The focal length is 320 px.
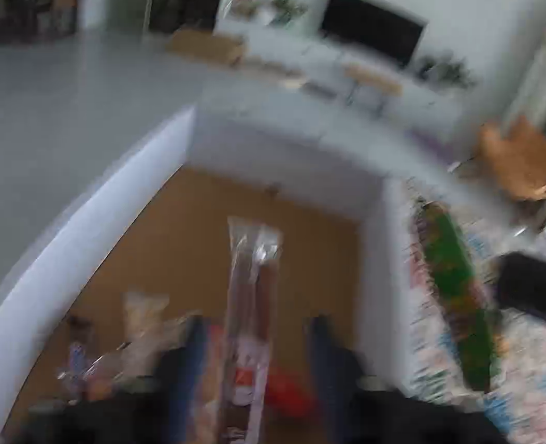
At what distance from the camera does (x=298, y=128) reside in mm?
1948

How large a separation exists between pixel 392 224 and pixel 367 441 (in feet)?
1.007

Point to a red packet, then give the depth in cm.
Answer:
(288,390), 23.7 cm

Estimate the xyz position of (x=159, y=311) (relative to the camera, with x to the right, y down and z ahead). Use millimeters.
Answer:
(-109, 86, 287)

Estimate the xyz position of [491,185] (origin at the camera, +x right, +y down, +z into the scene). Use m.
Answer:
(1.820, -0.334, 2.201)

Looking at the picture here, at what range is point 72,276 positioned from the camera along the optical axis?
10.49 inches

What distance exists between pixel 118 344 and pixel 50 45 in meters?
3.620

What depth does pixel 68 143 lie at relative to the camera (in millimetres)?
1333

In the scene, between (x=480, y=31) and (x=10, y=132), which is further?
(x=480, y=31)

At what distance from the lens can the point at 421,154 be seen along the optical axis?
2216mm

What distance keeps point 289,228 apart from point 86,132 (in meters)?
1.492

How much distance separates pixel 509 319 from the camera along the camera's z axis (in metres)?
0.437

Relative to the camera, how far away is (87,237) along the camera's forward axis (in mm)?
286

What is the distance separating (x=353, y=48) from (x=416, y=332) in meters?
2.795

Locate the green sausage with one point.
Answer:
(456, 294)

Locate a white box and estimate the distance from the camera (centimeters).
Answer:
[168, 156], 41.7 centimeters

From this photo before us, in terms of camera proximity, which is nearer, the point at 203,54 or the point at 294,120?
the point at 294,120

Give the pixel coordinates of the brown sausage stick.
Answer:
(249, 325)

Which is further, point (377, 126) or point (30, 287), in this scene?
point (377, 126)

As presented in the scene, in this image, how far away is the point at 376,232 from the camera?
1.276 ft

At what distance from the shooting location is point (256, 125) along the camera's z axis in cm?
41.9
